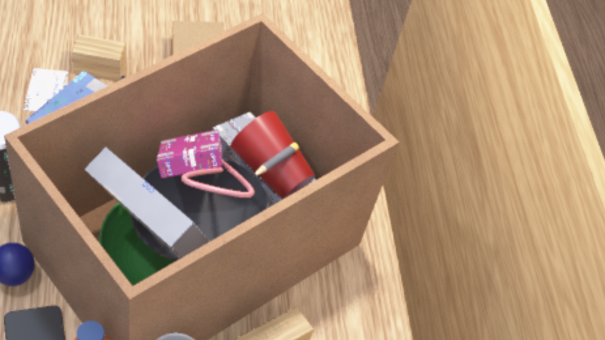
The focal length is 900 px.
Could you estimate how far the cup near 267,147 is from the camera, in metres? Number only. 1.135
Could you estimate how far the ball near 12,264 is from the camera, in metres? Number only. 1.086
Could you estimate how far the point at 173,174 is from the camera, in metres? Number only. 1.115
Could you estimate how far the point at 122,166 is from the camera, in metres? Number only. 1.054
Could you estimate how far the point at 111,3 is from the camera, in metres? Number only. 1.475
Could you estimate how far the point at 390,122 is from the camera, in metres? Number only. 1.822
